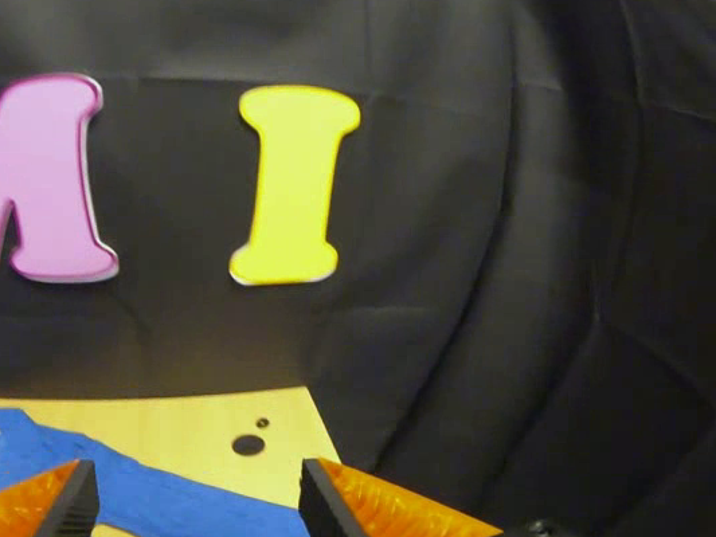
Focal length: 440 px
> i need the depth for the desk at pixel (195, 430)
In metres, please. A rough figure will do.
Measured from the camera, the desk at pixel (195, 430) is 0.63 meters away.
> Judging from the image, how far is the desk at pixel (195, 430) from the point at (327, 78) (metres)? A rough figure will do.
In the real scene, the desk at pixel (195, 430) and the point at (327, 78) are separated by 0.64 meters, point to point.
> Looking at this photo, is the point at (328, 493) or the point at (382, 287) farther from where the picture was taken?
As for the point at (328, 493) and the point at (382, 287), the farther away is the point at (382, 287).
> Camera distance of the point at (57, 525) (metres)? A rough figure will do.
The camera is separated from the point at (57, 525) by 0.07 meters.
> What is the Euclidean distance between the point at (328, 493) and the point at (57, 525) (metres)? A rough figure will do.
In the real scene, the point at (328, 493) and the point at (57, 525) are separated by 0.08 meters, point to point.
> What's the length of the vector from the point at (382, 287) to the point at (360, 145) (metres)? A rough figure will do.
Straight-line distance, the point at (382, 287) to the point at (360, 145): 0.27 meters.
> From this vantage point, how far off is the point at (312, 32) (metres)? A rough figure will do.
Looking through the camera, the point at (312, 32) is about 0.47 meters away.
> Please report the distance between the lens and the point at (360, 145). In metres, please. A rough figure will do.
The camera is separated from the point at (360, 145) by 0.58 meters.
